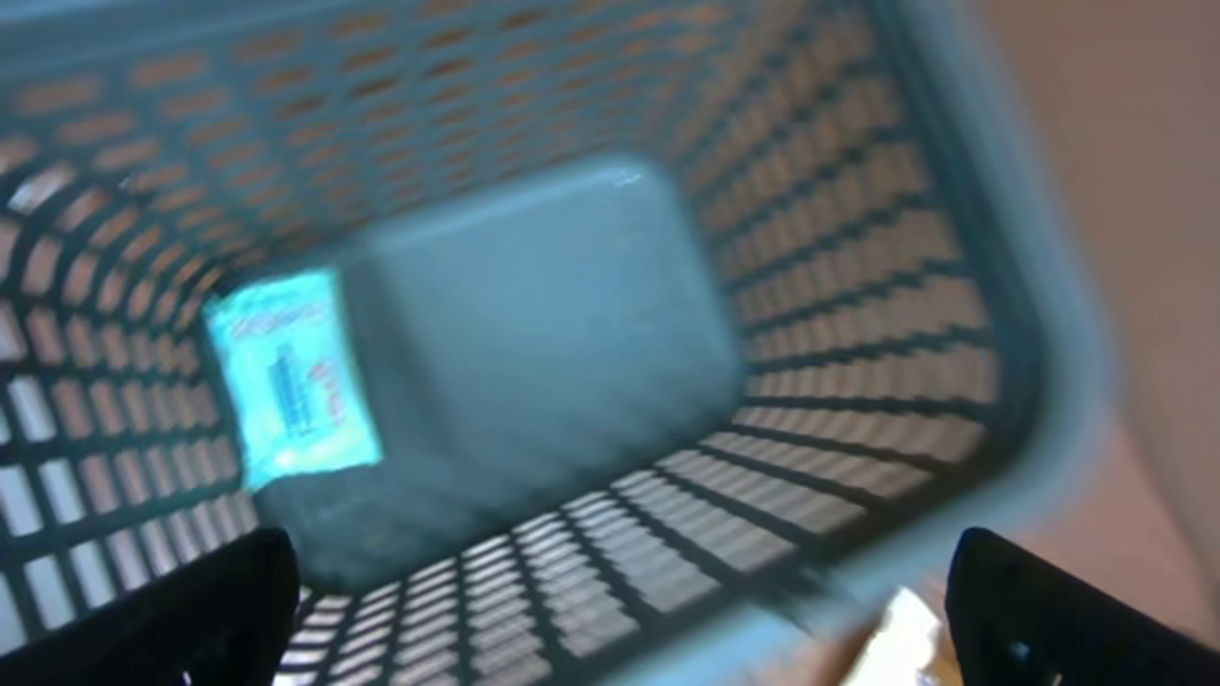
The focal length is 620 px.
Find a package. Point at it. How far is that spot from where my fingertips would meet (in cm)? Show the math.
Where the fingertips would meet: at (606, 564), depth ≈ 9.5 cm
Package: at (277, 322), depth ≈ 39.5 cm
Ahead = object depth − fingertip depth = 39.5 − 9.5 = 30.0 cm
Right of the fingertips ≈ -21.4 cm
Down from the fingertips ≈ -4.8 cm
Straight-line distance = √(ahead² + right² + down²) = √(30.0² + (-21.4)² + (-4.8)²) = 37.2 cm
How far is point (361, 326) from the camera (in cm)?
42.5
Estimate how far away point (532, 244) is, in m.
0.460
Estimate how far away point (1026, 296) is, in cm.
25.7
